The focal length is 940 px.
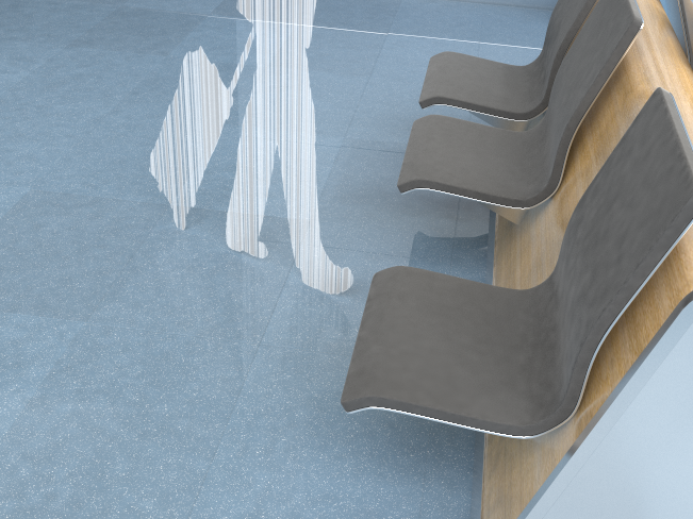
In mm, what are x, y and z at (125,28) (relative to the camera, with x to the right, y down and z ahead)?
(-1131, -1183, 4952)

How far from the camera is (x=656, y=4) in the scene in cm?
286

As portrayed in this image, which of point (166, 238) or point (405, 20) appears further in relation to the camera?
point (405, 20)

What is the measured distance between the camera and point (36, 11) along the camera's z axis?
5129mm

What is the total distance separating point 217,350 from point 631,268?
132 cm

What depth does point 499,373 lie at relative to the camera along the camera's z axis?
1873 mm

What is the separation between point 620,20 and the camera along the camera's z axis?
2406mm

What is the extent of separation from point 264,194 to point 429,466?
3.36 ft

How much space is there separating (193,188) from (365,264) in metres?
0.59

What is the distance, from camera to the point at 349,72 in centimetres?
453

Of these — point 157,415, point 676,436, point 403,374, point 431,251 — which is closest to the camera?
point 676,436

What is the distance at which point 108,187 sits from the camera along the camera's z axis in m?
3.37

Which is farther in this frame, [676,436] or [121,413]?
[121,413]

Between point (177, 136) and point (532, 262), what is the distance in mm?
1186

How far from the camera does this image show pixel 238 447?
2225 mm

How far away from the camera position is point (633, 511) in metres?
1.69

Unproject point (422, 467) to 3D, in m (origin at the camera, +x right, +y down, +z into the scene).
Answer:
(0.18, 0.49, 2.19)

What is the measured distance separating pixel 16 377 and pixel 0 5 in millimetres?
3356

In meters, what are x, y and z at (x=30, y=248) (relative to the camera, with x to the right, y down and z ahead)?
(-0.98, -0.03, 2.99)

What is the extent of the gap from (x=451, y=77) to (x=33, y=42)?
2365mm

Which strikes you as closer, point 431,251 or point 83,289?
point 83,289

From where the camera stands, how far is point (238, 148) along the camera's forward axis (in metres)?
2.81

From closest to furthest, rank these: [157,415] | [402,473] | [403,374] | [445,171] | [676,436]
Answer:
[676,436], [403,374], [402,473], [157,415], [445,171]
